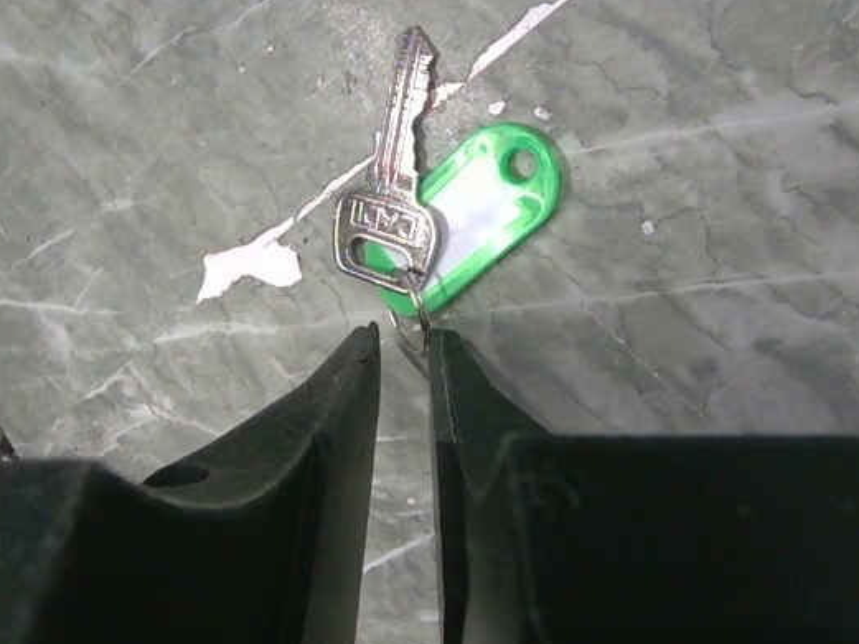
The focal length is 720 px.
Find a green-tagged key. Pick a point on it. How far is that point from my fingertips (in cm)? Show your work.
Where the fingertips would meet: at (405, 345), depth ≈ 14.9 cm
Green-tagged key: at (490, 191), depth ≈ 14.1 cm
Ahead = object depth - fingertip depth = 14.1 - 14.9 = -0.8 cm
Right of the fingertips ≈ 1.7 cm
Down from the fingertips ≈ -3.1 cm
Total distance = √(ahead² + right² + down²) = √((-0.8)² + 1.7² + (-3.1)²) = 3.6 cm
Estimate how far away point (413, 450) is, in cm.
16.6
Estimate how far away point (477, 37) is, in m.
0.136
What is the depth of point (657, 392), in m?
0.140
